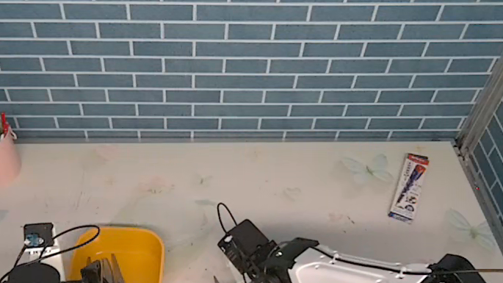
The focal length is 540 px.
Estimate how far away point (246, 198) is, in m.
1.140
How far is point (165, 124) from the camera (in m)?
1.248
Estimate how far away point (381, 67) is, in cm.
112.1
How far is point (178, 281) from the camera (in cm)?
101.8
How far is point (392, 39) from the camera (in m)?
1.069
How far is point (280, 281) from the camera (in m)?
0.709
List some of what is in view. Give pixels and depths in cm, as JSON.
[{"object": "pen refill package", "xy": [404, 206], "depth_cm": 110.5}, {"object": "pink metal pen holder", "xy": [1, 163], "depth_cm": 110.2}]
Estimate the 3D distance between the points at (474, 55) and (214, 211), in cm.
61.8
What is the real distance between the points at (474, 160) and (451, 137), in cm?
7.4
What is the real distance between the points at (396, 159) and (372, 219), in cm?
19.2
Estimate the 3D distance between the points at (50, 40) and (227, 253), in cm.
57.3
